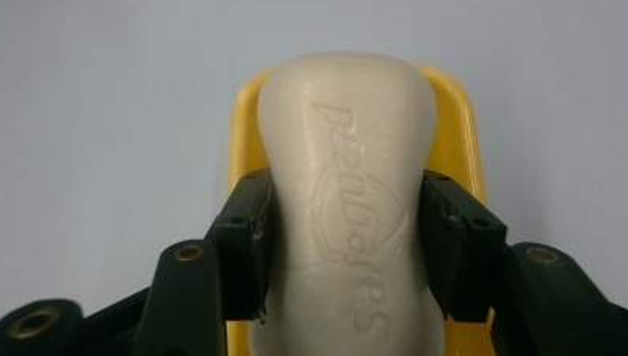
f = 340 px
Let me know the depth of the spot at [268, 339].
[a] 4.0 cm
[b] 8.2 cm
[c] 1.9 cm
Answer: b
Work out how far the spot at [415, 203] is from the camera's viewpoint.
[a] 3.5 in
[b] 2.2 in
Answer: a
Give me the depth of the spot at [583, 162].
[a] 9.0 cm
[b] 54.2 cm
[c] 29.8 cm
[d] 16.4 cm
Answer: d
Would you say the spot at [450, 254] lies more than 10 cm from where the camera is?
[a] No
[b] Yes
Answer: a
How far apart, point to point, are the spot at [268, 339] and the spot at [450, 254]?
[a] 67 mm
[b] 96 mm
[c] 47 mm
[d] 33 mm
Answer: c
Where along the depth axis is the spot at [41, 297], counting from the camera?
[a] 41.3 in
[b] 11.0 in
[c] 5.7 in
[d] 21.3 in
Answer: c
